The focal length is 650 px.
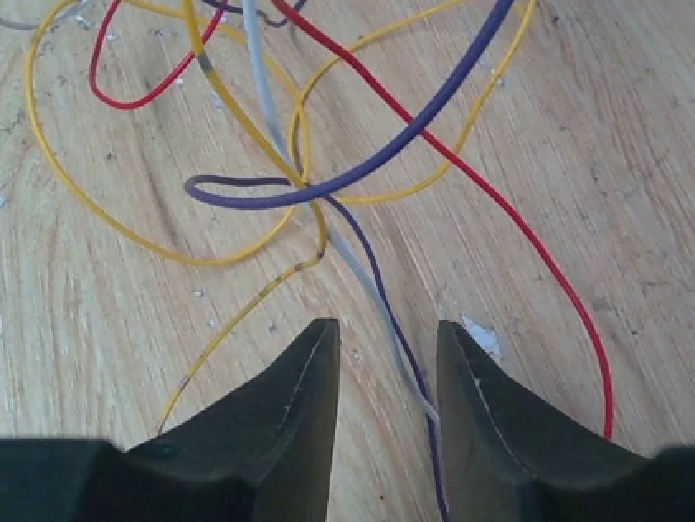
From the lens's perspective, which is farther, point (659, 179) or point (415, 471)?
point (659, 179)

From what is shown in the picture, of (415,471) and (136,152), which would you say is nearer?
(415,471)

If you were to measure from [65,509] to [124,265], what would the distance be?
0.19 metres

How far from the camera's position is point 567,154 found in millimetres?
238

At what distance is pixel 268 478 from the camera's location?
6.4cm

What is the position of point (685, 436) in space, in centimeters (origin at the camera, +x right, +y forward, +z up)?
(10.8, 19.8, -5.7)

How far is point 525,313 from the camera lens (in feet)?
0.70

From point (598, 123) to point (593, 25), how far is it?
0.161 ft

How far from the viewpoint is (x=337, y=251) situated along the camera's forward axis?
0.22m

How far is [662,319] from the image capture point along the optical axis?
0.21m

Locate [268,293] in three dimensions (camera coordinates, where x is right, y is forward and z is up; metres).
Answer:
(-0.025, 0.214, -0.010)

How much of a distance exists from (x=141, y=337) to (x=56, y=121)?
88 millimetres

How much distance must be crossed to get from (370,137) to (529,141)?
60mm

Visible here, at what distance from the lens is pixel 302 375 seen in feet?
0.35

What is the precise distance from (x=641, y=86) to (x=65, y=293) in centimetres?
22.6

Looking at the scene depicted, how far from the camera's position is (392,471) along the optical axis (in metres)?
0.19

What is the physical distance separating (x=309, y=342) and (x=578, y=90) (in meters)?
0.18

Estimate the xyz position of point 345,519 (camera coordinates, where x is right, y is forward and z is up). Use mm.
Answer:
(0, 188, -75)

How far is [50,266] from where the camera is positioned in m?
0.22

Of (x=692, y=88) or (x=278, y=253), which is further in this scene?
(x=692, y=88)

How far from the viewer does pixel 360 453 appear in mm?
196

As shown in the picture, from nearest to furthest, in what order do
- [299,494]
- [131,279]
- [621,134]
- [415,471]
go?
[299,494], [415,471], [131,279], [621,134]

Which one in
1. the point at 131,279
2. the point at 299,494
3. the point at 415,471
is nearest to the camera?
the point at 299,494
